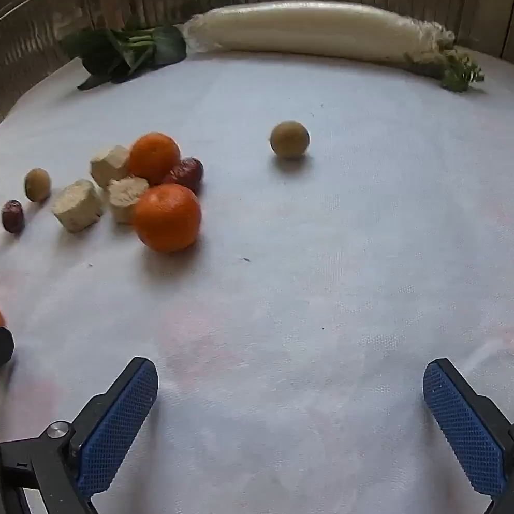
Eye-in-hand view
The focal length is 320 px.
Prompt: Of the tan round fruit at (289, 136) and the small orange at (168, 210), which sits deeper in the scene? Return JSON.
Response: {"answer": "tan round fruit"}

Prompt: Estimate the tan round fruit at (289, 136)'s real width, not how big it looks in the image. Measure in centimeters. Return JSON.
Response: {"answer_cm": 2.3}

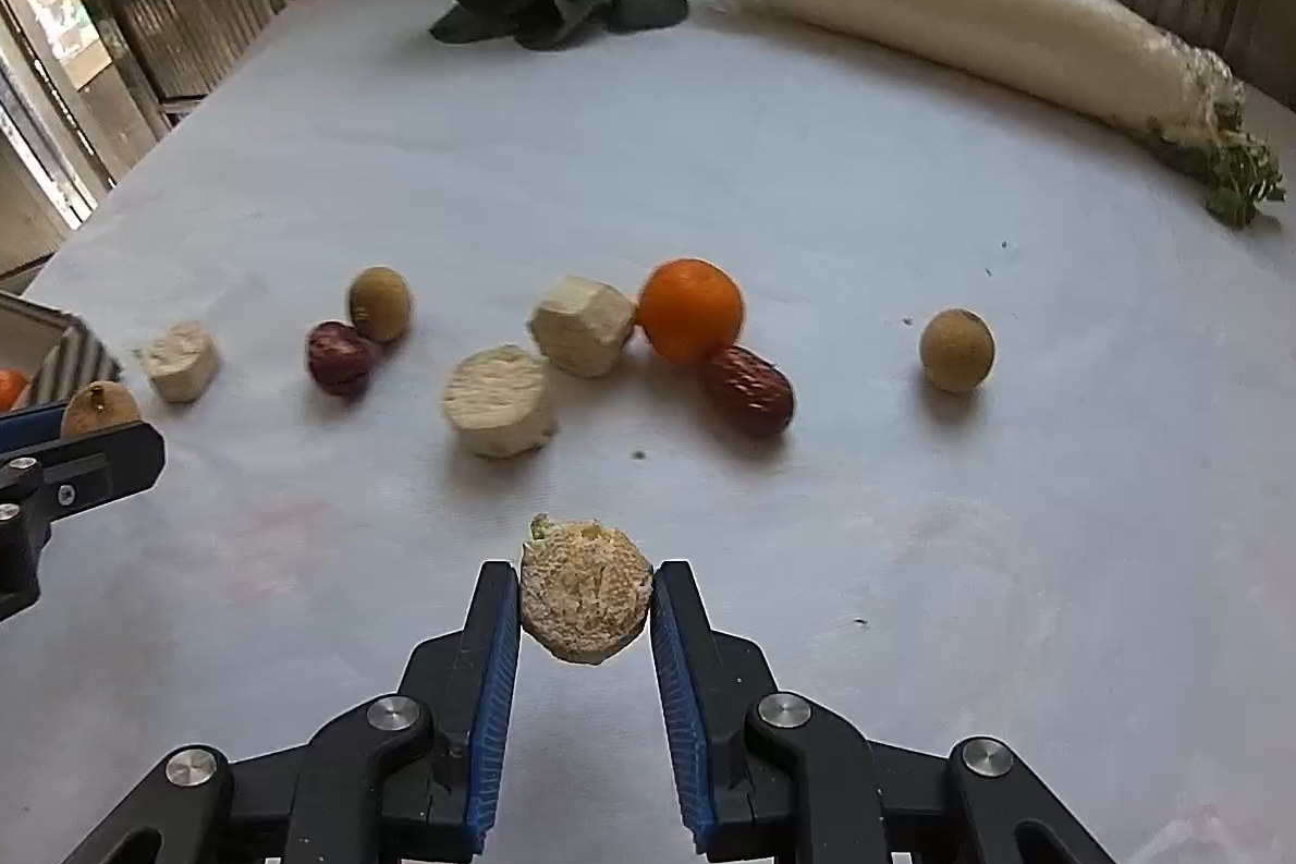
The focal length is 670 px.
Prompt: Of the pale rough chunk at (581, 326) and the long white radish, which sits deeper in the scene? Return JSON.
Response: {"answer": "long white radish"}

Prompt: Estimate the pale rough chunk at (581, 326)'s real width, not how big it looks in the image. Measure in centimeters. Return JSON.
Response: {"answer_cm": 2.7}

